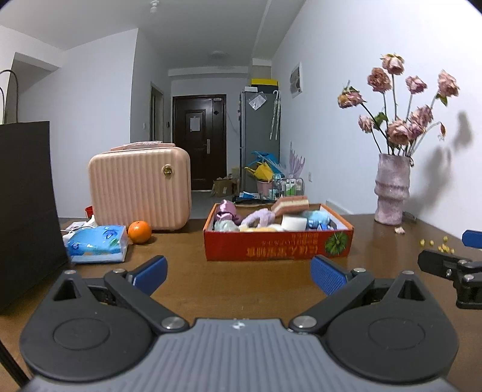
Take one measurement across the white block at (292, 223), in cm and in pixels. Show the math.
Real size ≈ 6.1 cm
Endpoints: (281, 222), (306, 225)
Size in the image = √((306 − 281)² + (225 − 222)²) = 25 px
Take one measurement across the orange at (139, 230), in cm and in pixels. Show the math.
Real size ≈ 6.1 cm
Endpoints: (139, 220), (140, 244)
Size in the image = √((140 − 139)² + (244 − 220)²) = 24 px
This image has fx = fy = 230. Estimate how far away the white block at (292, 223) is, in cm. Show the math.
Distance from the camera = focal length × real size ÷ size in the image = 230 × 6.1 ÷ 25 = 56.1 cm
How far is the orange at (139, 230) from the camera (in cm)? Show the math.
Distance from the camera = focal length × real size ÷ size in the image = 230 × 6.1 ÷ 24 = 58.5 cm
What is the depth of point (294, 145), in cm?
250.5
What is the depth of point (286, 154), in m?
2.841
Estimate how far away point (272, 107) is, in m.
3.028
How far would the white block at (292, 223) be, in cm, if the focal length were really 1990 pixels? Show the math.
Distance from the camera = focal length × real size ÷ size in the image = 1990 × 6.1 ÷ 25 = 485.6 cm
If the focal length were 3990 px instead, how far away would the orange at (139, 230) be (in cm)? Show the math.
Distance from the camera = focal length × real size ÷ size in the image = 3990 × 6.1 ÷ 24 = 1014.1 cm
